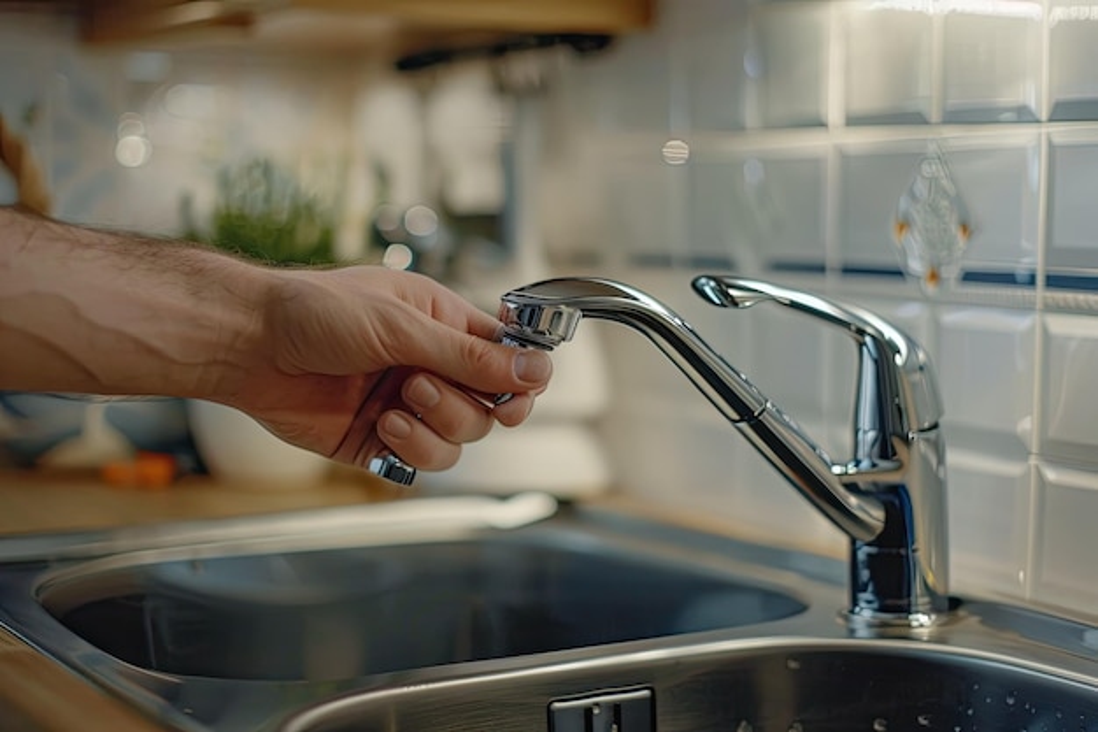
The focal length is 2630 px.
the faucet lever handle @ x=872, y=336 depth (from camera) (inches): 45.5
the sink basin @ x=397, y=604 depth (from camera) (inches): 51.8
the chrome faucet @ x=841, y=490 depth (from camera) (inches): 45.5
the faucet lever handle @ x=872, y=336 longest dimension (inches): 4.7
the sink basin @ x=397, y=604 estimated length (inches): 14.4
